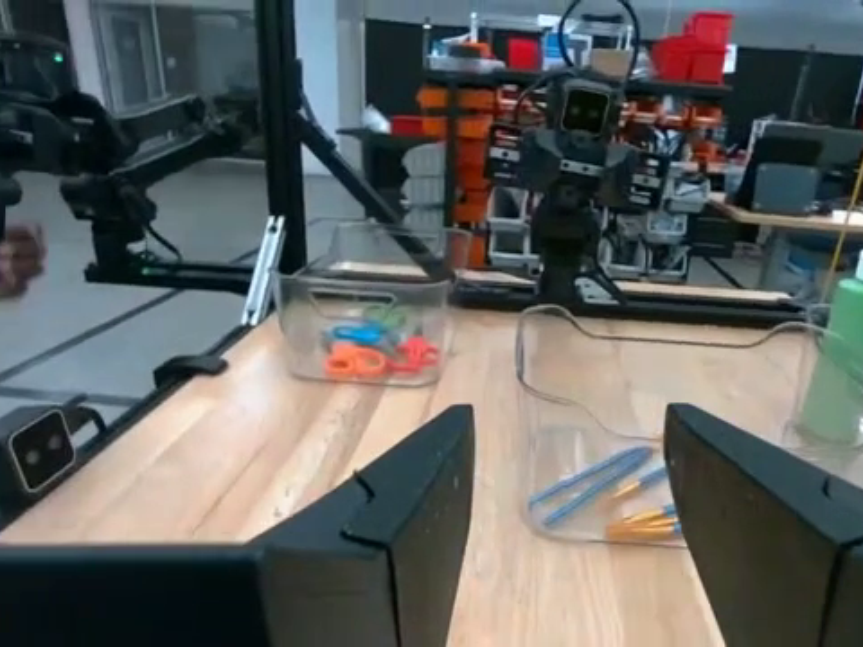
- Before grasping the brushes seen at (608,495), what lateral and vertical alignment move is needed?
- Right by 6.0 cm, down by 20.9 cm.
- From the camera, how far is the brushes seen at (608,495)?
- 42.3 cm.
